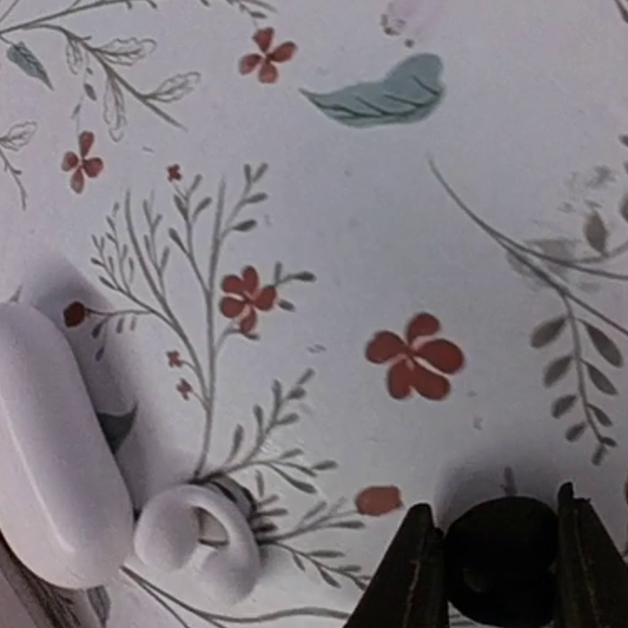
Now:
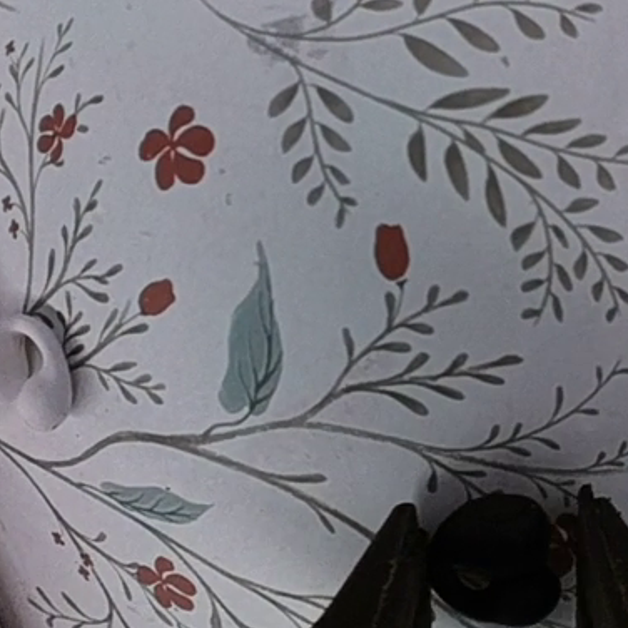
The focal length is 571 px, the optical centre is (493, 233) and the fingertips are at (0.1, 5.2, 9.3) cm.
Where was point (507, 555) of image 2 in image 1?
out of view
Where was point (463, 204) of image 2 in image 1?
out of view
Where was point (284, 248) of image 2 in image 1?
[535, 476]
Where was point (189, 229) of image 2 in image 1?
[426, 444]
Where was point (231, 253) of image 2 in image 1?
[474, 473]
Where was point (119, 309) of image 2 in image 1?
[328, 503]
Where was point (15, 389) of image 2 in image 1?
[187, 556]
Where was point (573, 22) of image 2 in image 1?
out of view
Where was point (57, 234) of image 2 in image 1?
[248, 411]
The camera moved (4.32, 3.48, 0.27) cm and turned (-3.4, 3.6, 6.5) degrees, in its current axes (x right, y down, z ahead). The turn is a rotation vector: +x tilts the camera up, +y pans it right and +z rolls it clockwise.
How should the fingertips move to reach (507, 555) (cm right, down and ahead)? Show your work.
Match in image 1: out of view, so can't triangulate
Depth ≈ 9.0 cm
Right of the camera ≈ 0.2 cm
Down from the camera ≈ 5.7 cm
From the fingertips = (right, down, depth) - fingertips = (0.2, 5.7, 9.0) - (0.1, 5.2, 9.3) = (0.1, 0.5, -0.3) cm
If I closed now, would that point be between the fingertips? yes
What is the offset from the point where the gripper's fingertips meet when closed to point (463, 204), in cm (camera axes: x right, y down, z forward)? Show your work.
Match in image 1: out of view, so can't triangulate
Depth ≈ 9.6 cm
Right of the camera = (x - centre x) · depth / focal length = (463 - 493) · 9.6 / 571 = -0.5 cm
Down from the camera = (y - centre y) · depth / focal length = (204 - 233) · 9.6 / 571 = -0.5 cm
From the fingertips = (right, down, depth) - fingertips = (-0.5, -0.5, 9.6) - (0.1, 5.2, 9.3) = (-0.6, -5.7, 0.3) cm
If I closed now, would that point be between the fingertips? no
